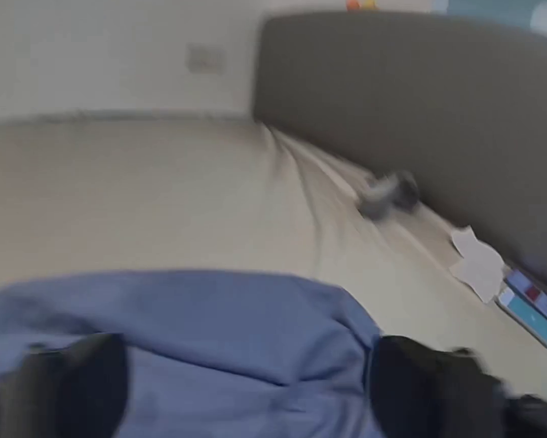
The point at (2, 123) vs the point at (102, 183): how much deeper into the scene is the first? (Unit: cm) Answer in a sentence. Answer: It's 21.4 cm deeper.
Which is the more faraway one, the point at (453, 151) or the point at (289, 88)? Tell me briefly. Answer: Farther: the point at (289, 88)
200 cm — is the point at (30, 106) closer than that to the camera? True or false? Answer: True.
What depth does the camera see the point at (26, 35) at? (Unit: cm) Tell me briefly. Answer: Looks like 66.1 cm.
